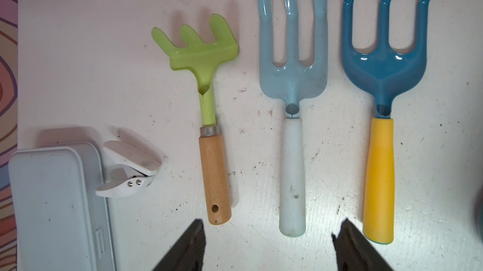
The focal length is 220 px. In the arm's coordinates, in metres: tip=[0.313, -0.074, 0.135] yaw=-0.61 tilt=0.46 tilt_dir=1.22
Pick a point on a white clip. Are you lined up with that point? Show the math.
White clip: at (141, 166)
Going straight down, the gripper lands at: (284, 163)
Gap right in the image ≈ -0.141 m
Gap up in the image ≈ -0.007 m
Image right, in the arm's axes = (cos(yaw), sin(yaw)) = (cos(-0.61), sin(-0.61)) = (0.820, -0.573)
Image up, in the arm's axes = (-sin(yaw), cos(yaw)) = (0.573, 0.820)
Move = gap right · image right + gap up · image up = -0.141 · (0.820, -0.573) + (-0.007) · (0.573, 0.820) = (-0.120, 0.075) m
Goal = tip + move = (0.313, -0.074) + (-0.120, 0.075) = (0.193, 0.001) m
Distance to move = √((-0.120)² + 0.075²) = 0.142 m
Lined up (within 0.02 m)? 0.142 ≥ 0.02, so no
